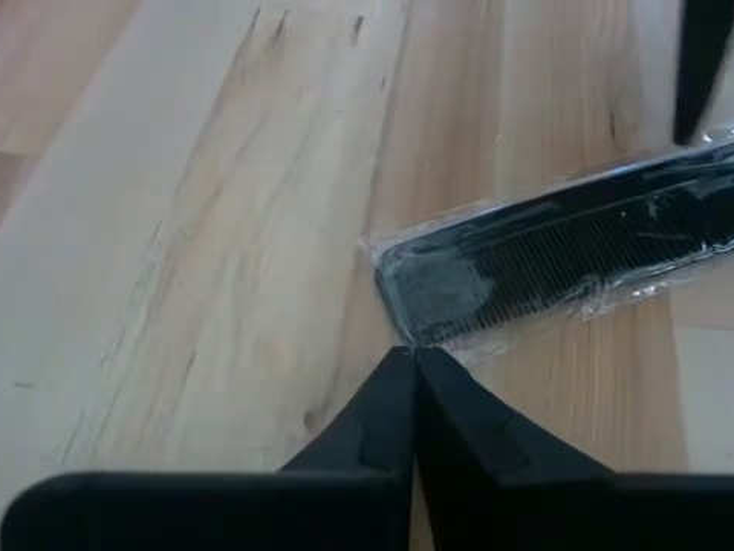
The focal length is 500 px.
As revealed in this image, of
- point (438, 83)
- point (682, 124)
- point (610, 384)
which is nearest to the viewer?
point (610, 384)

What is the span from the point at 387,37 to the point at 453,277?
87 millimetres

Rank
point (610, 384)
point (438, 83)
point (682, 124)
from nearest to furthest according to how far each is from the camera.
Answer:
point (610, 384) < point (682, 124) < point (438, 83)

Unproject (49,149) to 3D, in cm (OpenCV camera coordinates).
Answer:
(-9.0, -3.6, 14.1)

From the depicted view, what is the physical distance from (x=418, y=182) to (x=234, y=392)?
0.071 metres

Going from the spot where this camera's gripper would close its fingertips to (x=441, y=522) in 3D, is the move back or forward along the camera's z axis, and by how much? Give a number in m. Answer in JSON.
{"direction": "back", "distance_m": 0.029}

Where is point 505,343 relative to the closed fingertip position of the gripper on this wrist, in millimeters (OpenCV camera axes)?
(20, -5, 3)

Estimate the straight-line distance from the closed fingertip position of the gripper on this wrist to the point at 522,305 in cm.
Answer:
2.9

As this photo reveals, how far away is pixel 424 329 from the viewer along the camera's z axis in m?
0.114

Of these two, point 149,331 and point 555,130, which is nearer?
point 149,331

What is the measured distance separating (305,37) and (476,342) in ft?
0.366

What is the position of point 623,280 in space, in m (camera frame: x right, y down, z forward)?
(0.061, 0.001, 0.117)

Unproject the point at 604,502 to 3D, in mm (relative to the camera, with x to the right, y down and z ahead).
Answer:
(17, 17, 36)

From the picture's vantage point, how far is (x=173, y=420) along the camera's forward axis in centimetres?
10.9

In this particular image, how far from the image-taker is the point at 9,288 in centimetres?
12.3

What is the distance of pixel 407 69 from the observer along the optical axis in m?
0.152

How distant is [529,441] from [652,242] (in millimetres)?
79

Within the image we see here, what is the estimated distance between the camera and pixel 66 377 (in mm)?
114

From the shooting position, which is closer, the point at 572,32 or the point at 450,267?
the point at 450,267

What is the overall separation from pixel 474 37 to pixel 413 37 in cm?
1.9

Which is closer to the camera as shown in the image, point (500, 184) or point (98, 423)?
point (98, 423)

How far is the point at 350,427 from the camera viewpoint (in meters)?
0.068

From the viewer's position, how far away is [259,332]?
118mm

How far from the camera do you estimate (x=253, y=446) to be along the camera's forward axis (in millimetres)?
106

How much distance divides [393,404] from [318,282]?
0.053m

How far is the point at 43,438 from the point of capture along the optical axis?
0.108 metres

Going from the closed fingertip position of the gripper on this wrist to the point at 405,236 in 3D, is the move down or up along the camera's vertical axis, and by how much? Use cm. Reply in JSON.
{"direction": "up", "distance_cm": 3.0}
